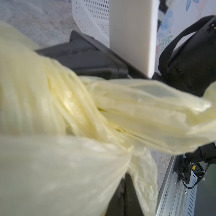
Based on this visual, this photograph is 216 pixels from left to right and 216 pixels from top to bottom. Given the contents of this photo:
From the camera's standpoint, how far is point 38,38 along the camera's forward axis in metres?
0.384

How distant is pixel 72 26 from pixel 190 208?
2.343 feet

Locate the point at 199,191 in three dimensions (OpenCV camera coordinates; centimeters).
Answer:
(33.5, 28.5, 39.3)

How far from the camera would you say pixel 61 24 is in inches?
17.88

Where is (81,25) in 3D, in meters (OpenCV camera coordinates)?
(-0.091, -0.274, 0.451)

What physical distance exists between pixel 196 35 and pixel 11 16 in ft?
1.550

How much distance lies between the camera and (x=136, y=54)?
0.082 m

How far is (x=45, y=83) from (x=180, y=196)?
476 millimetres

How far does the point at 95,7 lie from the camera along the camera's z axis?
1.727ft

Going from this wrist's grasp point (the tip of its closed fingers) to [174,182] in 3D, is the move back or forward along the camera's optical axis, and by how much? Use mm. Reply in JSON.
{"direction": "forward", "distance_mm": 270}

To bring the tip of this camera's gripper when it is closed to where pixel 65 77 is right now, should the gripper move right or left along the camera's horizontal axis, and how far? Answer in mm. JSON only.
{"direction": "left", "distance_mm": 31}

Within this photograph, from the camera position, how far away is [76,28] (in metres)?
0.480

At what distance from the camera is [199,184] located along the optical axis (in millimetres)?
406

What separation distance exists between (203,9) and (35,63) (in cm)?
68.3

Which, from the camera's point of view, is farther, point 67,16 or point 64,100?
point 67,16

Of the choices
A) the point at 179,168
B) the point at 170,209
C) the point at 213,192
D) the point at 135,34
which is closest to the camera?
the point at 135,34

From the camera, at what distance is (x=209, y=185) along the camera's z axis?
0.427m

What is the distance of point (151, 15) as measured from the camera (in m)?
0.065

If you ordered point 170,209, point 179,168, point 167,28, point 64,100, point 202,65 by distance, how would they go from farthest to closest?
point 167,28 > point 179,168 > point 170,209 > point 202,65 > point 64,100

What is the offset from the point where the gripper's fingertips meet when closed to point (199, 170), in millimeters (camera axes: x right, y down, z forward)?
(344, 174, 328)

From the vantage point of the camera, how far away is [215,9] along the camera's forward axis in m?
0.427

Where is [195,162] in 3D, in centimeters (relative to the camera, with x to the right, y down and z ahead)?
(32.6, 19.1, 40.5)

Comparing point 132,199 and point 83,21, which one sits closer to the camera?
point 132,199

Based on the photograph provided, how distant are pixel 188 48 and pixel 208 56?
0.020 m

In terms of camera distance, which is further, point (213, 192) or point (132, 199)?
point (213, 192)

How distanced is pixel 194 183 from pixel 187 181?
51mm

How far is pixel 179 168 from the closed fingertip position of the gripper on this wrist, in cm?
40.7
